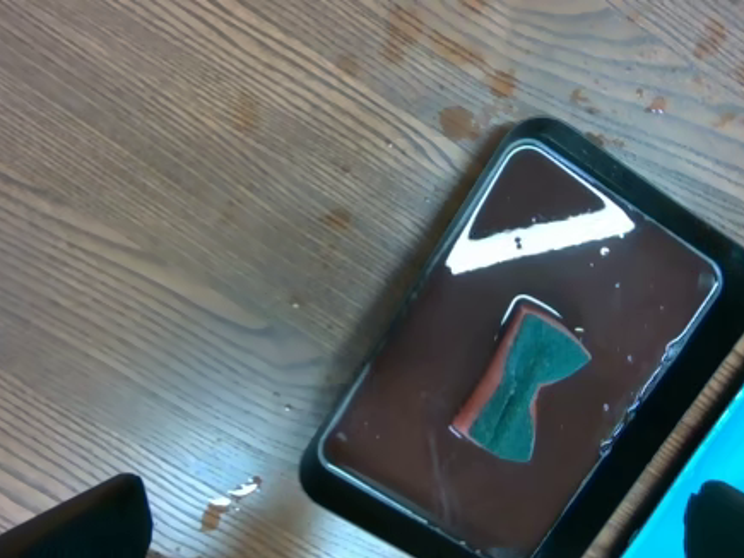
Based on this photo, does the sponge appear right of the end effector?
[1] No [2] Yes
[2]

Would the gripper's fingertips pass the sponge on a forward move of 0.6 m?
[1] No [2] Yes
[2]

